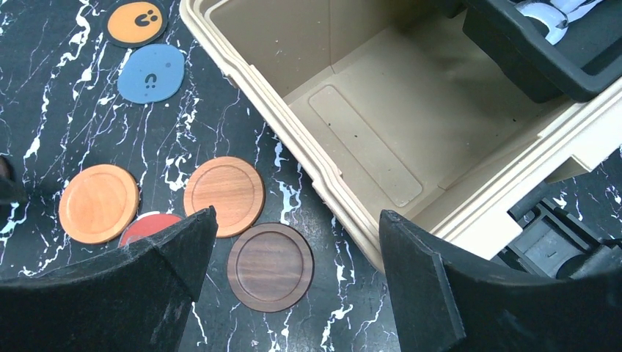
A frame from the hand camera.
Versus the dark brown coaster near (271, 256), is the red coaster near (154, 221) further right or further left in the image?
left

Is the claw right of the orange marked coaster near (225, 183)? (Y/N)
Y

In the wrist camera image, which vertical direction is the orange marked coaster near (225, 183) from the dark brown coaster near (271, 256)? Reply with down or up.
up

